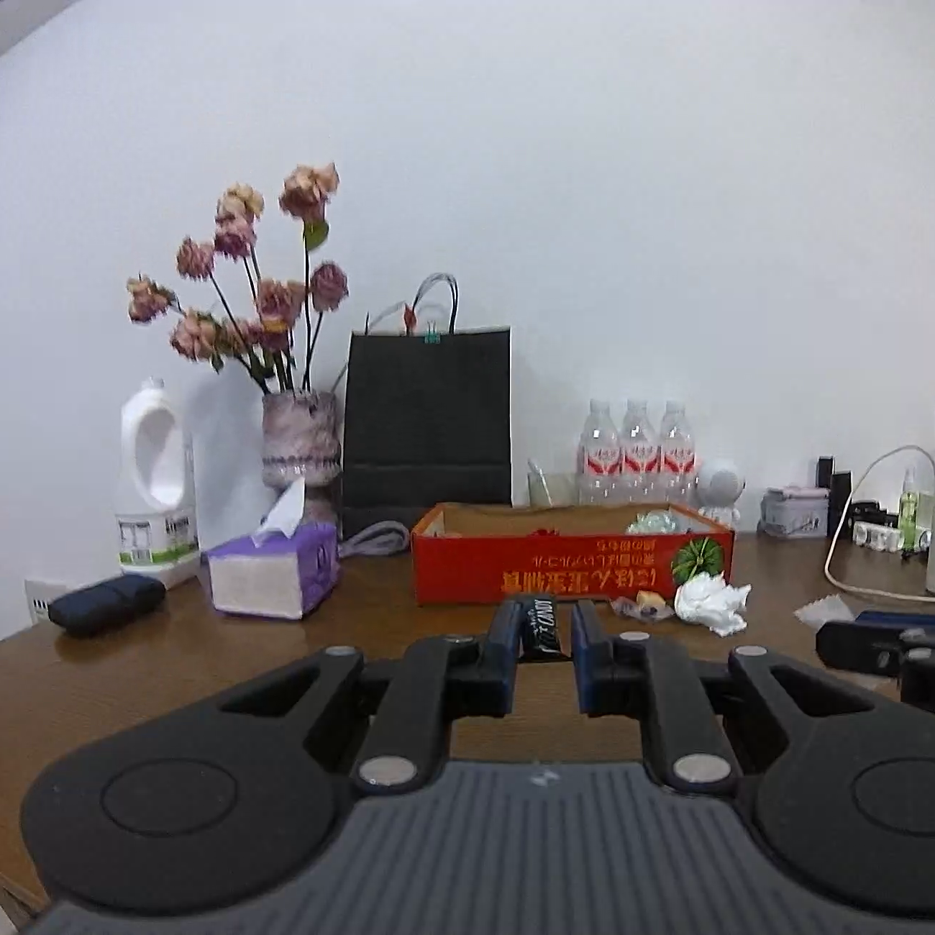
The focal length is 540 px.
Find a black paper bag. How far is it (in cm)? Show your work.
Location: (427, 407)
Endpoints: (344, 433), (509, 431)
Size in pixels = sqrt((509 - 344)^2 + (433 - 431)^2) = 165 px
Actual size: about 24.4 cm
Depth = focal length * actual size / size in pixels = 540 * 24.4 / 165 = 79.9 cm
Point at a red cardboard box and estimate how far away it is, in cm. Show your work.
Location: (471, 553)
Endpoints: (413, 554), (732, 550)
Size in pixels = sqrt((732 - 413)^2 + (554 - 550)^2) = 319 px
Actual size: about 31.8 cm
Depth = focal length * actual size / size in pixels = 540 * 31.8 / 319 = 53.8 cm
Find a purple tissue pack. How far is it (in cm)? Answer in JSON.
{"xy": [280, 576], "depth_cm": 43.9}
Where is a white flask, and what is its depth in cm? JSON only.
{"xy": [155, 517], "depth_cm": 47.7}
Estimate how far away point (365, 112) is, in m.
0.814
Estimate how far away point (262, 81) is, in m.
0.790
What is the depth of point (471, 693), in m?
0.092
